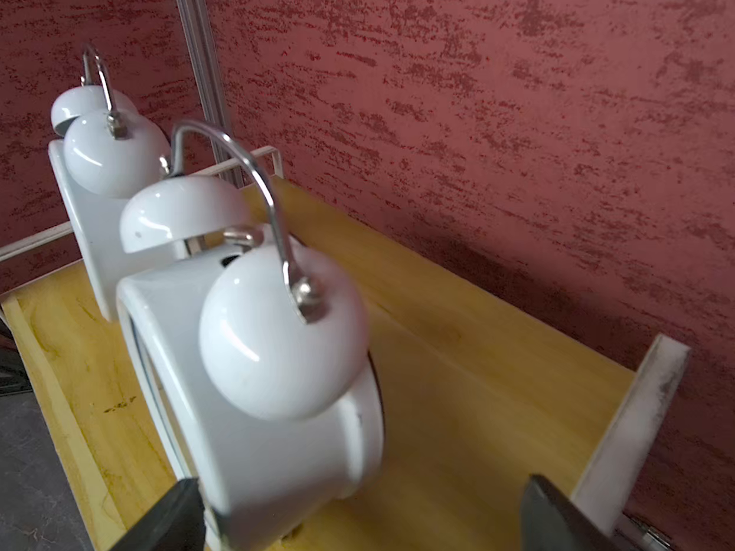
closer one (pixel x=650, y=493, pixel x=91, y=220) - pixel x=91, y=220
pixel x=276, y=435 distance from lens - 87 mm
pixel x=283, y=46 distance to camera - 534 mm
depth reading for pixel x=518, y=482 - 147 mm
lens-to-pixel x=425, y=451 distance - 157 mm
